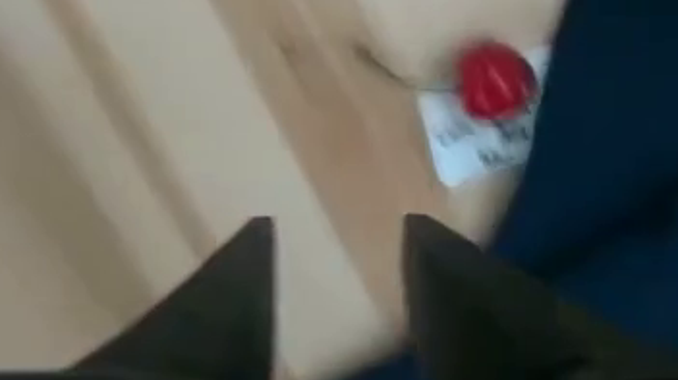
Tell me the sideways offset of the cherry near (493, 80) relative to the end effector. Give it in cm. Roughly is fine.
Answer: 6 cm to the right.
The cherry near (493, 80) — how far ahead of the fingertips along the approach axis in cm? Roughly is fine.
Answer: Around 9 cm.
